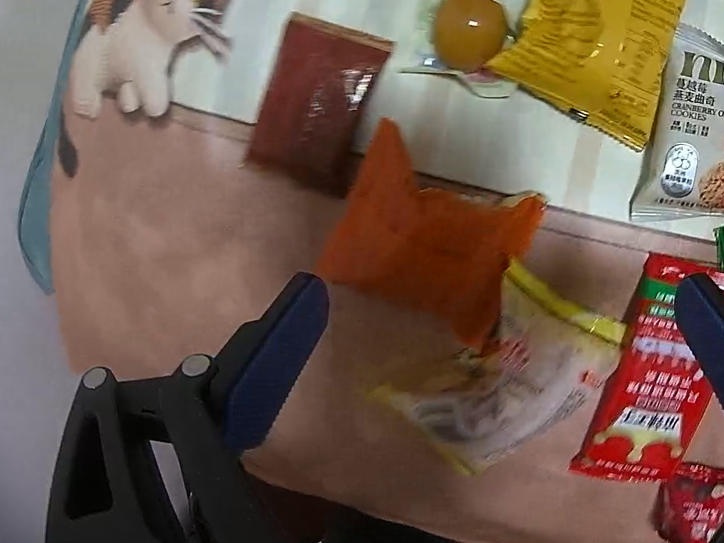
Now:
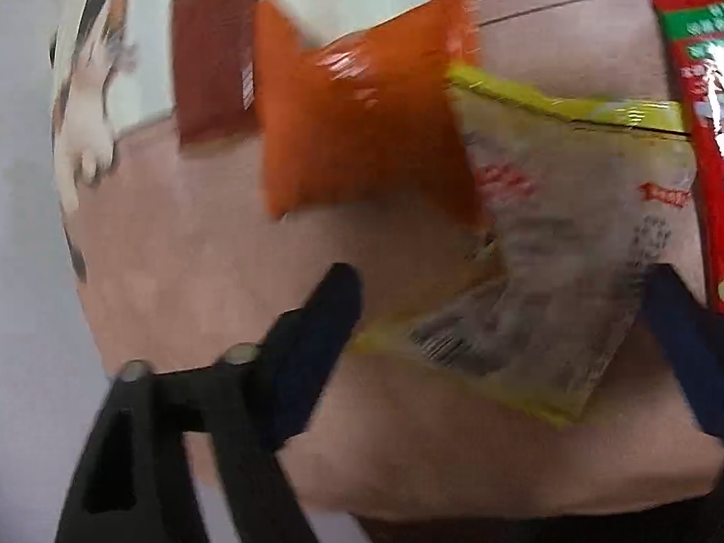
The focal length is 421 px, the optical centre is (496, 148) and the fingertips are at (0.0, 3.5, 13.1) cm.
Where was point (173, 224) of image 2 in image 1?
[205, 208]
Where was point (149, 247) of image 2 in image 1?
[169, 209]
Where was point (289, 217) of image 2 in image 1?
[335, 285]
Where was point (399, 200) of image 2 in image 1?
[423, 307]
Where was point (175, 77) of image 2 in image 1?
[265, 104]
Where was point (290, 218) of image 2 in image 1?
[335, 285]
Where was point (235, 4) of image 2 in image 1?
[349, 81]
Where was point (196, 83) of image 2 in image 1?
[286, 125]
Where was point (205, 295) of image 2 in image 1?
[210, 278]
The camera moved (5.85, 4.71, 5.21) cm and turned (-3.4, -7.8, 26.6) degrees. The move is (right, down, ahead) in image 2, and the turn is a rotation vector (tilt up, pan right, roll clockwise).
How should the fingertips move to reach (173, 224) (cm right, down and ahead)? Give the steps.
Same point in image 1: (205, 208)
Lens distortion: too large to triangulate
Depth by eye: about 16.6 cm
Right of the camera: about -16.5 cm
Down from the camera: about 3.9 cm
Offset = (right, down, depth) - fingertips = (-16.5, 3.9, 16.6) - (0.0, 3.5, 13.1) = (-16.5, 0.4, 3.5) cm
Would the fingertips close on that exact spot? no
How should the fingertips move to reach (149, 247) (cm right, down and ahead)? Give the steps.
Same point in image 1: (169, 209)
Lens distortion: too large to triangulate
Depth by eye: about 17.0 cm
Right of the camera: about -19.3 cm
Down from the camera: about 5.5 cm
Offset = (right, down, depth) - fingertips = (-19.3, 5.5, 17.0) - (0.0, 3.5, 13.1) = (-19.3, 2.0, 3.9) cm
Would the fingertips close on that exact spot? no
